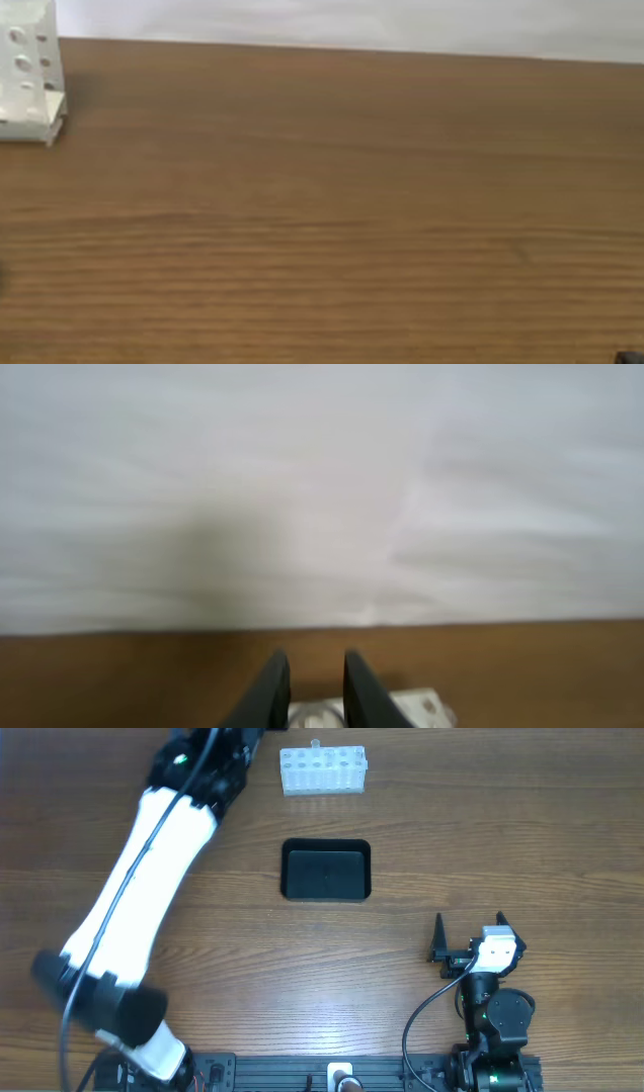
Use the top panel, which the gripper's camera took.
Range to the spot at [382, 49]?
Roughly 24.9 inches.

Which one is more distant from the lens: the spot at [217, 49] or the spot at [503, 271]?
The spot at [217, 49] is more distant.

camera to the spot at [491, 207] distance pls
Maybe 17.4 inches.

